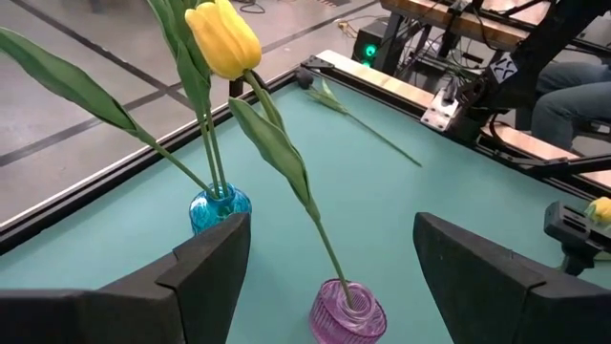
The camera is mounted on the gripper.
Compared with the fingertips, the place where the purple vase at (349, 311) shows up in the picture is lower.
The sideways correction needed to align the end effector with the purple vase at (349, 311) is 3 centimetres to the right.
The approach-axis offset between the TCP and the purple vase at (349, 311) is 12 centimetres.
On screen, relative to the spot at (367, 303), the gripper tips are higher.
